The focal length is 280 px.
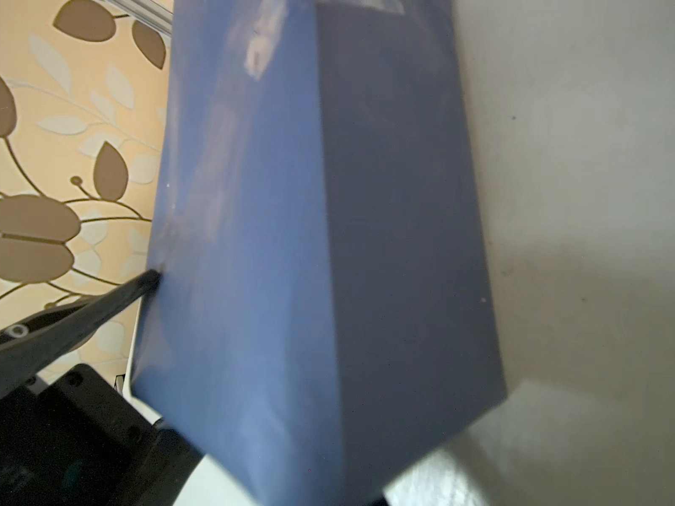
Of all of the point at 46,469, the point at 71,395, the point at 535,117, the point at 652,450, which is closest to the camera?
the point at 652,450

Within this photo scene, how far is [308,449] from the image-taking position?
5.1cm

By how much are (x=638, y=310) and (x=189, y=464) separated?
15.6 centimetres

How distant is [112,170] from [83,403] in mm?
594

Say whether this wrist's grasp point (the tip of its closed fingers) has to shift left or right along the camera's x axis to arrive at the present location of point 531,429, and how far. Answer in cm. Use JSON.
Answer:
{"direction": "right", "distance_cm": 5.7}

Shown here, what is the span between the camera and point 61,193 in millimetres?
525

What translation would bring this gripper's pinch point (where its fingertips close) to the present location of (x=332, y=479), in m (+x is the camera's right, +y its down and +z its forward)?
(0.001, -0.012, -0.047)

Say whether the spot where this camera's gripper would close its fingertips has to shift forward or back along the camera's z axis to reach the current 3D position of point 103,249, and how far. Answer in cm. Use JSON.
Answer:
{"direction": "forward", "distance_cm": 48.0}

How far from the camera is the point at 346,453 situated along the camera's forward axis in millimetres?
49

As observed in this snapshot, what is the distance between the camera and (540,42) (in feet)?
0.29

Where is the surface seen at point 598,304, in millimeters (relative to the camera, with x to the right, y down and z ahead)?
(67, 12, 74)

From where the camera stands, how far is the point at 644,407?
0.218 feet

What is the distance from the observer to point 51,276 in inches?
20.84

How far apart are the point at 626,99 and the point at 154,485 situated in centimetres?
19.5

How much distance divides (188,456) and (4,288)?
0.65 meters

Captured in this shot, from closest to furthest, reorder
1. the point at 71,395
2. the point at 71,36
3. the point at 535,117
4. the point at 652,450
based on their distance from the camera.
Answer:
the point at 652,450, the point at 535,117, the point at 71,395, the point at 71,36

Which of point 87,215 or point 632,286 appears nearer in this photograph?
point 632,286

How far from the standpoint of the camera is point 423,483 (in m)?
0.10

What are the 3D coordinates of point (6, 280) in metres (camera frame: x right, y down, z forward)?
(-0.584, 0.045, 0.493)

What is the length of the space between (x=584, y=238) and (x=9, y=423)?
0.696ft

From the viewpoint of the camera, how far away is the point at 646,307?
0.07 meters

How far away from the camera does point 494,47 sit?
100 millimetres

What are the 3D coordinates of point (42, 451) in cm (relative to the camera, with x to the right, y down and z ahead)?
(-12.2, 7.6, 11.7)

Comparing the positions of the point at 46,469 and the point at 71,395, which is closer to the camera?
the point at 46,469

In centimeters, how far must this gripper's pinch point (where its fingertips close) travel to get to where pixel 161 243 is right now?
9.5

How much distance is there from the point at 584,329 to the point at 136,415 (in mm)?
201

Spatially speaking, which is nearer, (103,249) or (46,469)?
(46,469)
